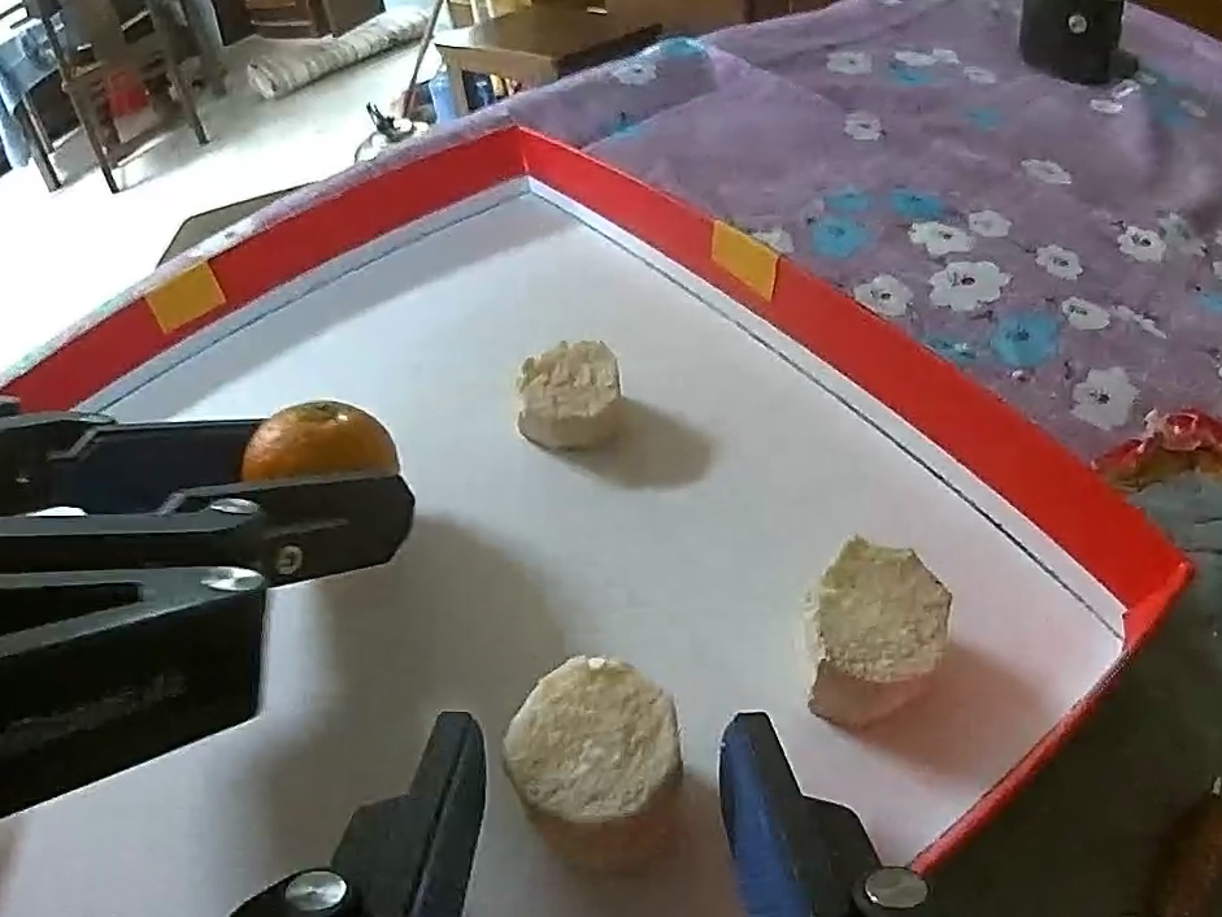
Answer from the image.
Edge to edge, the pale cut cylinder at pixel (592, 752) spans 2.5 centimetres.
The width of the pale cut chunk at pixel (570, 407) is 2.4 centimetres.
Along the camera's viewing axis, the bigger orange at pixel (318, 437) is 15.5 centimetres out.
